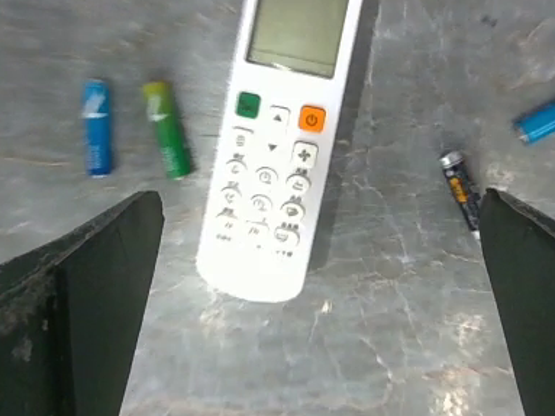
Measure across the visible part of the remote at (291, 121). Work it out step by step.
Actual span ≈ 4.5 cm
Endpoints: (225, 109), (335, 129)
Apparent span = √((335 − 225)² + (129 − 109)²) = 112 px
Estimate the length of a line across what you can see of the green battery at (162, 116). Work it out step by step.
Actual span ≈ 4.2 cm
Endpoints: (152, 81), (181, 176)
Apparent span = √((181 − 152)² + (176 − 81)²) = 99 px
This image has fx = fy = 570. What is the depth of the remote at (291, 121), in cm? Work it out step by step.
Depth = focal length × actual span / apparent span = 570 × 4.5 / 112 = 22.9 cm
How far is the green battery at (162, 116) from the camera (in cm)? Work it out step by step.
Depth = focal length × actual span / apparent span = 570 × 4.2 / 99 = 24.2 cm
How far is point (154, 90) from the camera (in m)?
0.24
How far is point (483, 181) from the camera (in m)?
0.24
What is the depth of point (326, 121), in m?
0.22
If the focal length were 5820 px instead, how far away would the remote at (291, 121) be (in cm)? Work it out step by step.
Depth = focal length × actual span / apparent span = 5820 × 4.5 / 112 = 233.8 cm
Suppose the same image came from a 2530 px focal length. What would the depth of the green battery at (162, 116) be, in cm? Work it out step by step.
Depth = focal length × actual span / apparent span = 2530 × 4.2 / 99 = 107.3 cm
